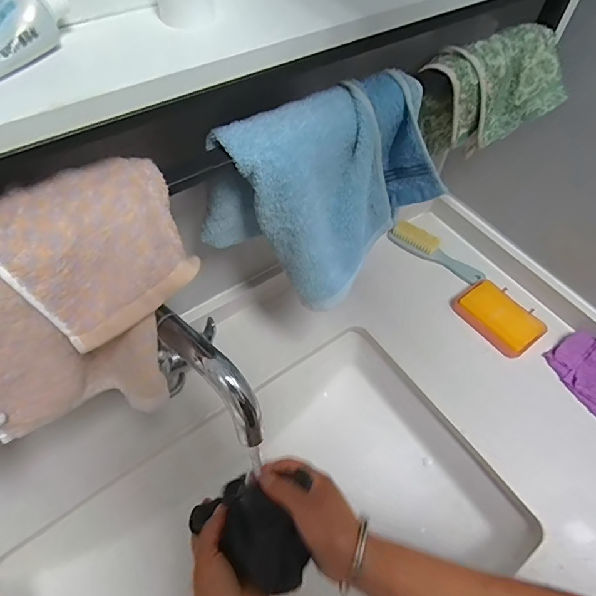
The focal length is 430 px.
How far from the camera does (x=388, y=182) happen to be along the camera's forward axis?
43.0cm

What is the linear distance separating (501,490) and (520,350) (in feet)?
0.59

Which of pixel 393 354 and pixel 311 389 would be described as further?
pixel 311 389

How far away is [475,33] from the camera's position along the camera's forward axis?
1.712 feet

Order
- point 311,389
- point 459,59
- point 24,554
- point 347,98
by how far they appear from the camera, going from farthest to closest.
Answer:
point 311,389
point 24,554
point 459,59
point 347,98

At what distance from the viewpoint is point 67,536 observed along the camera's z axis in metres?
0.51

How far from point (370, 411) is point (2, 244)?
53.4 cm

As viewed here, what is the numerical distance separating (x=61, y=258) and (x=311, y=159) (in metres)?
0.19

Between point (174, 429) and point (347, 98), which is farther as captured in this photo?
point (174, 429)

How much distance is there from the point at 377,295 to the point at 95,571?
1.645 ft

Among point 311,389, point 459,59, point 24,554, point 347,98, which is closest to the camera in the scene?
point 347,98

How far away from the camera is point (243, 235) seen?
1.377 feet

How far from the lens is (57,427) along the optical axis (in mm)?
516

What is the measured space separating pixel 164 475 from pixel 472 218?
1.949 feet

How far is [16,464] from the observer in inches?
19.42

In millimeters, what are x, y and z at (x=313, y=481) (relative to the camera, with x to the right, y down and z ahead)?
(15, 175, 415)

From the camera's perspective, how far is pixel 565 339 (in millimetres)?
602

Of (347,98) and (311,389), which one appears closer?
(347,98)

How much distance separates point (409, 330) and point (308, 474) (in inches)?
11.01

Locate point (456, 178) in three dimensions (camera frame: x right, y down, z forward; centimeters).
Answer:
(25.9, -19.5, 71.3)

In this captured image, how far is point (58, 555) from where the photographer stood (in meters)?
0.50

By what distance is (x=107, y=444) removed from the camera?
1.777 ft

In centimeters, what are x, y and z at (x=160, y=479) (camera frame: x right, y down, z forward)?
(-17.9, 23.6, 56.7)
